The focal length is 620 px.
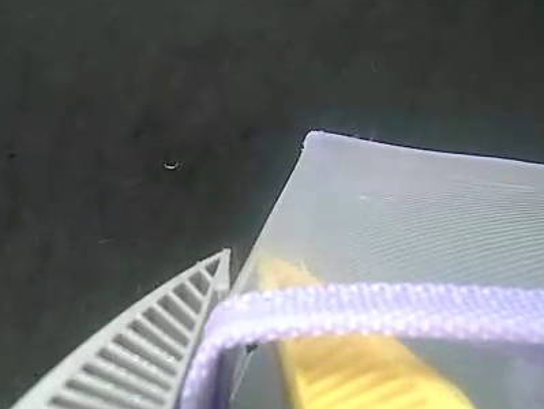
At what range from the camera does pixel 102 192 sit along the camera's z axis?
257 millimetres

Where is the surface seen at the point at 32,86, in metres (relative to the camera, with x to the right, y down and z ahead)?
(-0.098, -0.048, 0.256)

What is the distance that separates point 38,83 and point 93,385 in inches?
7.76

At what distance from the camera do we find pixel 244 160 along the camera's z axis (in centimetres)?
25.3

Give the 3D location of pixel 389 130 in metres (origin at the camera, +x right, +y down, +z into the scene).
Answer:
(0.048, -0.030, 0.250)

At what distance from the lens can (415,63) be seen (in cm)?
24.9

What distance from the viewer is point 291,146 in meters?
0.252

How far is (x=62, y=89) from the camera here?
25.8cm

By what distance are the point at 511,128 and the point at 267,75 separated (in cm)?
10.2

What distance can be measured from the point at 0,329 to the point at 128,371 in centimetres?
18.6

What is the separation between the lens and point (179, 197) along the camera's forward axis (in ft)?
0.837

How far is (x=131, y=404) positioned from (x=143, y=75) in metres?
0.189

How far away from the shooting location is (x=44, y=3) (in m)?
0.258

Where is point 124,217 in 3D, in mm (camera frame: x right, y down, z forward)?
(-60, 5, 256)

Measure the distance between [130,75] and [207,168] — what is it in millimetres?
50

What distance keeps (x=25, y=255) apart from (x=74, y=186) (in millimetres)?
34

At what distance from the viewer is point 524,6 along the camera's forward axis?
0.812ft

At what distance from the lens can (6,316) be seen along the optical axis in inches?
10.09
